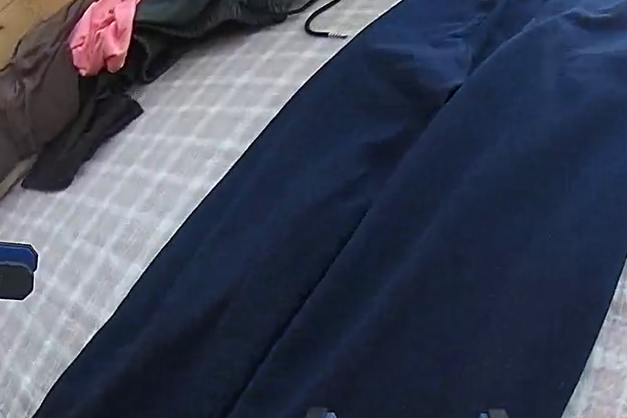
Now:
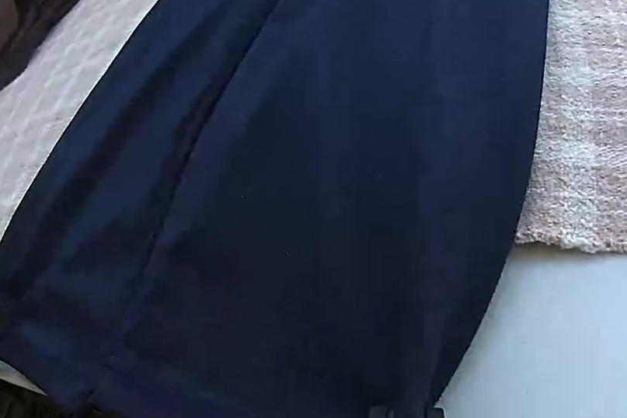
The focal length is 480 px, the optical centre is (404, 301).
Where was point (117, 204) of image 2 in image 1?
out of view
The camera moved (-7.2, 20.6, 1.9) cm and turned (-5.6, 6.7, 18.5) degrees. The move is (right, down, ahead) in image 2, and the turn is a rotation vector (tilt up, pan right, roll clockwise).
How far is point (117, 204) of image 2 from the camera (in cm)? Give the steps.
Match in image 1: out of view, so can't triangulate
Estimated depth ≈ 16.4 cm
